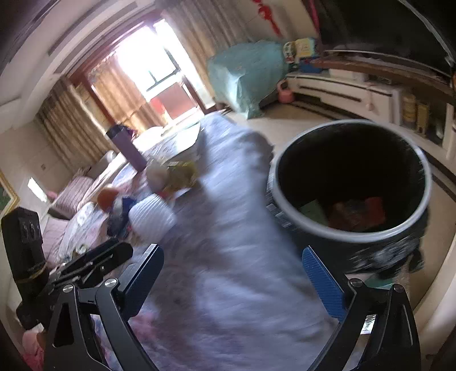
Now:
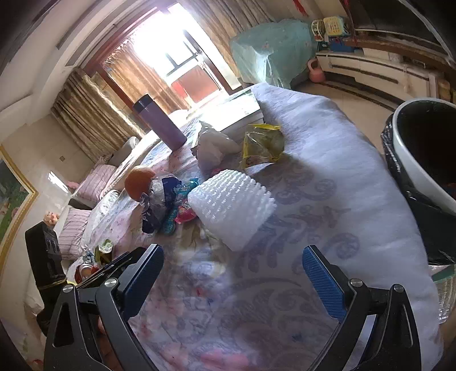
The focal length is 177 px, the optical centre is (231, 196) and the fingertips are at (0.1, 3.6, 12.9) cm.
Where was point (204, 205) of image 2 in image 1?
[134, 219]
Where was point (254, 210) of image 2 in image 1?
[163, 222]
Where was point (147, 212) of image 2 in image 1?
[109, 222]
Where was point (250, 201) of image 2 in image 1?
[161, 217]
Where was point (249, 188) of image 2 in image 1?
[162, 208]
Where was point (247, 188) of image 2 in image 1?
[161, 207]
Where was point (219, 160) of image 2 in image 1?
[162, 185]
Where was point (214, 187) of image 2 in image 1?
[142, 207]
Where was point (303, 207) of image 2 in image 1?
[194, 220]
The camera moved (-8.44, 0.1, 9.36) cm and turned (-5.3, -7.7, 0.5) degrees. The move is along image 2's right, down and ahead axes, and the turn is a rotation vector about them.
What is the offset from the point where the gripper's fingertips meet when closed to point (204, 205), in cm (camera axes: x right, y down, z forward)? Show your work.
Same point in image 1: (134, 219)
Lens distortion: too large to triangulate
Estimated depth: about 15.4 cm
Right of the camera = (x - centre x) * depth / focal length = (204 - 231) * 15.4 / 177 = -2.3 cm
Down from the camera = (y - centre y) * depth / focal length = (205 - 196) * 15.4 / 177 = 0.8 cm
Offset = (right, down, depth) - fingertips = (-2.3, 0.8, 15.4) - (0.1, 3.6, 12.9) = (-2.4, -2.8, 2.5) cm
Between the fingers? no
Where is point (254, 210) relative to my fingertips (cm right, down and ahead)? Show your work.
Same point in image 1: (163, 222)
Lens distortion: too large to triangulate
Estimated depth: about 14.2 cm
Right of the camera = (x - centre x) * depth / focal length = (254 - 231) * 14.2 / 177 = 1.8 cm
Down from the camera = (y - centre y) * depth / focal length = (210 - 196) * 14.2 / 177 = 1.1 cm
Offset = (right, down, depth) - fingertips = (1.8, 1.1, 14.2) - (0.1, 3.6, 12.9) = (1.7, -2.5, 1.3) cm
Between the fingers? no
